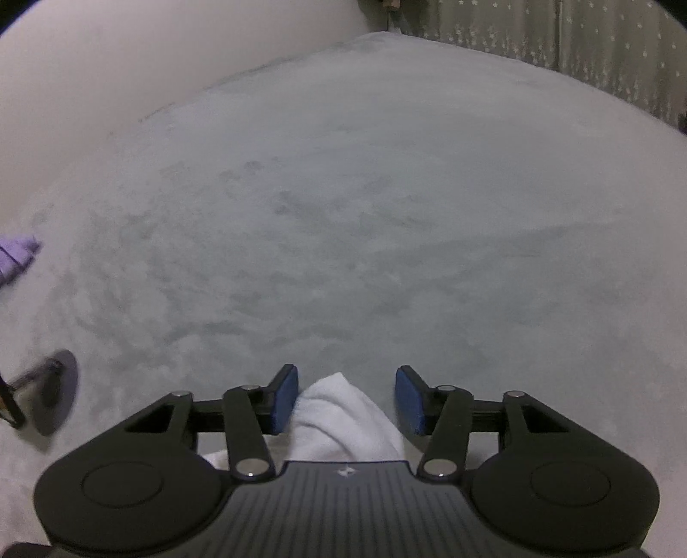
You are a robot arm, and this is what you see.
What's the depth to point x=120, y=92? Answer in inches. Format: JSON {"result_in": 37.3}
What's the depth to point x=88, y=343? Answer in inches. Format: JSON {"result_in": 8.3}
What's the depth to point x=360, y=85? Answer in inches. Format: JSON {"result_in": 21.1}
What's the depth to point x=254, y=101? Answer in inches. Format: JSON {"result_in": 21.6}
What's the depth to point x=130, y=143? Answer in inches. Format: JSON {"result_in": 21.8}
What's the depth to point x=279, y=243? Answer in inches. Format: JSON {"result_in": 10.0}
